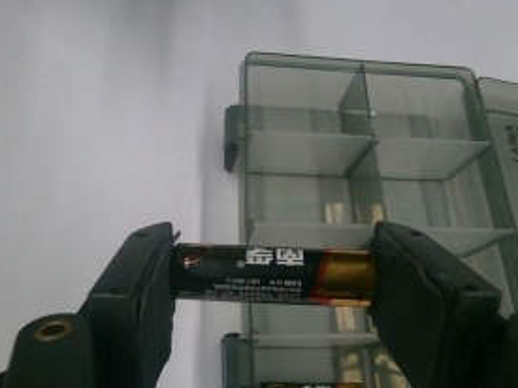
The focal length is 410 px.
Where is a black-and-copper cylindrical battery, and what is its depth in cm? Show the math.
Pixel: (219, 272)
Opposite edges: (171, 271), (373, 279)
Size in pixels = √((373 − 171)² + (279 − 271)²) = 202 px
Actual size ≈ 4.2 cm
Depth = focal length × actual size / size in pixels = 410 × 4.2 / 202 = 8.5 cm
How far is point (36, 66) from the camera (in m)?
0.248
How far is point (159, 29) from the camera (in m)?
0.267
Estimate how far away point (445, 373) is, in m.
0.066
